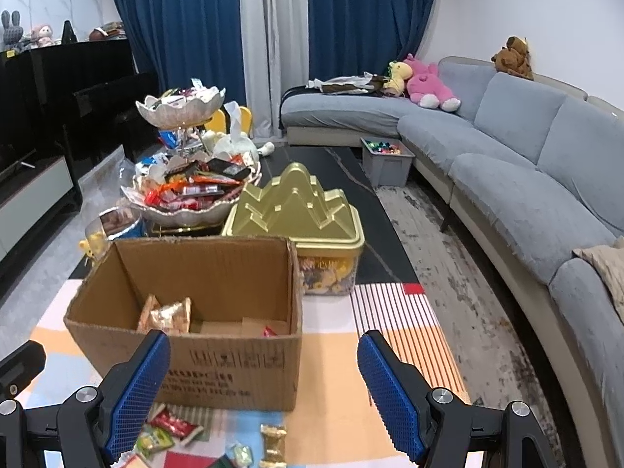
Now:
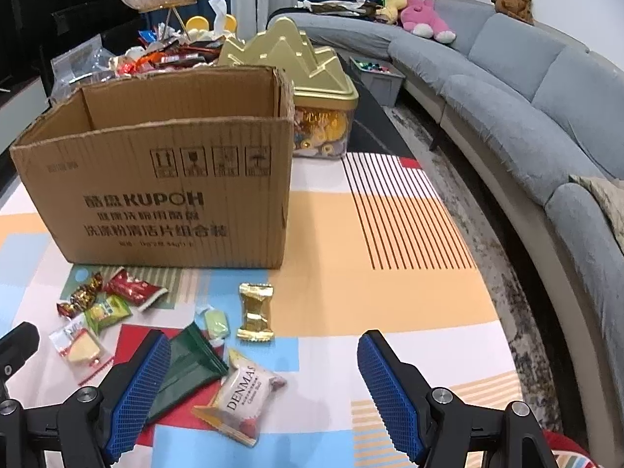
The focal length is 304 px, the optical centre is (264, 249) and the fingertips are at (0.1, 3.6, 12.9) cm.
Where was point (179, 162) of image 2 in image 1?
[213, 358]
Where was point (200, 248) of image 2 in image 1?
[228, 400]
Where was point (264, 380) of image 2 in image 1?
out of view
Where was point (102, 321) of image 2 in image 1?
[151, 449]
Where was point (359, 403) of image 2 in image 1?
out of view
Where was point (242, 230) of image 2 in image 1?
[263, 394]
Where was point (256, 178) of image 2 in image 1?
[273, 369]
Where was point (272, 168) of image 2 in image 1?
[285, 364]
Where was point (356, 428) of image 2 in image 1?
out of view
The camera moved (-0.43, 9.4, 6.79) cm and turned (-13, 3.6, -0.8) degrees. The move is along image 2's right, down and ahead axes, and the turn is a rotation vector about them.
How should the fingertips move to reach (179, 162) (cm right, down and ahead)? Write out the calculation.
In image 1: (213, 358)
Lens distortion: too large to triangulate
Depth ~ 19.2 cm
Right of the camera ~ -5.7 cm
Down from the camera ~ -5.9 cm
From the fingertips = (right, down, depth) - fingertips = (-5.7, -5.9, 19.2) - (0.1, 3.6, 12.9) = (-5.8, -9.5, 6.3) cm
If I closed now, would that point be between the fingertips? no
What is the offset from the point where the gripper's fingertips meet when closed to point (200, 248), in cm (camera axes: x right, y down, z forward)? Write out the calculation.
In image 1: (228, 400)
Lens distortion: too large to triangulate
Depth ~ 25.9 cm
Right of the camera = (x - centre x) * depth / focal length = (200 - 264) * 25.9 / 304 = -5.5 cm
Down from the camera = (y - centre y) * depth / focal length = (248 - 249) * 25.9 / 304 = -0.1 cm
From the fingertips = (right, down, depth) - fingertips = (-5.5, -0.1, 25.9) - (0.1, 3.6, 12.9) = (-5.6, -3.7, 13.0) cm
If I closed now, would that point be between the fingertips? no
